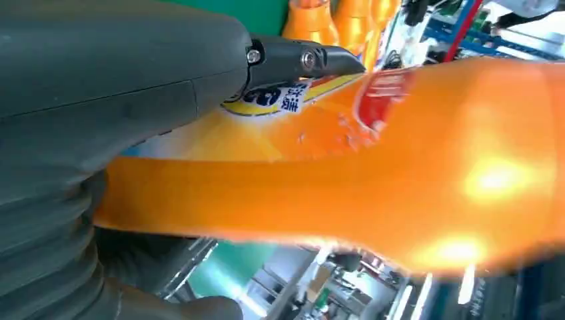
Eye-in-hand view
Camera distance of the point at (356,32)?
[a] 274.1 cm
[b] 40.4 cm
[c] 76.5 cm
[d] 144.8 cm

[b]

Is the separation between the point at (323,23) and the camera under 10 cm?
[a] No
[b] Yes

[a]

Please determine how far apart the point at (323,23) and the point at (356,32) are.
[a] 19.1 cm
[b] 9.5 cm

[b]

